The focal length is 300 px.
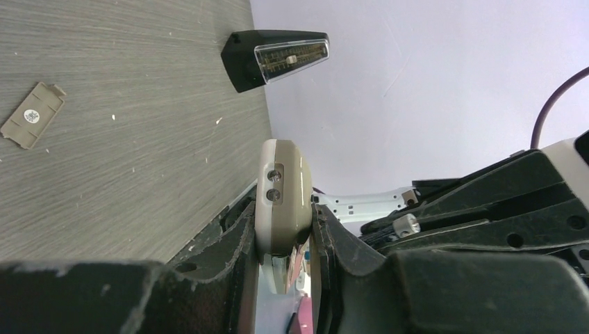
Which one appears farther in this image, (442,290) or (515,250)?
(515,250)

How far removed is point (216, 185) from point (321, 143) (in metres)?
0.41

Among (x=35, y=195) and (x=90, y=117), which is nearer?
(x=35, y=195)

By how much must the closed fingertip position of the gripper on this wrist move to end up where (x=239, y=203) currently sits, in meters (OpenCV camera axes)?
(-0.106, 0.052, 0.443)

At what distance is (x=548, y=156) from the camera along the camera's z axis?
7.38 inches

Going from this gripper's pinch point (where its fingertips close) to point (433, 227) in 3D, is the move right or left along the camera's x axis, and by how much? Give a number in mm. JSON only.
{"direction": "right", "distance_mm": 83}

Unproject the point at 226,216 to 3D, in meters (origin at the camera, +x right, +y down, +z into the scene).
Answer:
(-0.122, 0.087, 0.540)

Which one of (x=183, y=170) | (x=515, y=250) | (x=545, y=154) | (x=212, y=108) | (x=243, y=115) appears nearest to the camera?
(x=515, y=250)

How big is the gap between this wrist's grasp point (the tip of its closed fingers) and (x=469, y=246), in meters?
0.10

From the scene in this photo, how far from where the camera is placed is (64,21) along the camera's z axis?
27.6cm

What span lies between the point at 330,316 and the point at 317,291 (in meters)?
0.03

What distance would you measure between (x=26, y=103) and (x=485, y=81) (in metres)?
0.84

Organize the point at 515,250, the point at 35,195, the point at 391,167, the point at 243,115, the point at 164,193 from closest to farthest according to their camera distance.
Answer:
the point at 515,250, the point at 35,195, the point at 164,193, the point at 243,115, the point at 391,167

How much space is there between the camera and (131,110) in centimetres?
34.6

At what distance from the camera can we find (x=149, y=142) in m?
0.37

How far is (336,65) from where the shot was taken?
77.8cm

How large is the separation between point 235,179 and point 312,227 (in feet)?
1.63

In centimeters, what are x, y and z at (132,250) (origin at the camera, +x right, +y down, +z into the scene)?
(-18.0, 9.1, 33.1)

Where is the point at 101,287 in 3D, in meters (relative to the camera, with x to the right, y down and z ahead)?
(-0.021, 0.013, 0.032)

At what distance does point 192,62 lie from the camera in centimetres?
47.3

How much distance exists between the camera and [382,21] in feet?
2.38

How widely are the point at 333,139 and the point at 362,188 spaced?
16.8 cm

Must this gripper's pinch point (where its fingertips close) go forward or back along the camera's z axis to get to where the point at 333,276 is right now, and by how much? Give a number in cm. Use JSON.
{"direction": "back", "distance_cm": 7.8}

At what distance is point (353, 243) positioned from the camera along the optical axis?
8.9 centimetres

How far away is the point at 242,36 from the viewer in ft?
1.97

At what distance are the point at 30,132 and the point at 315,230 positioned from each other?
26.3 centimetres
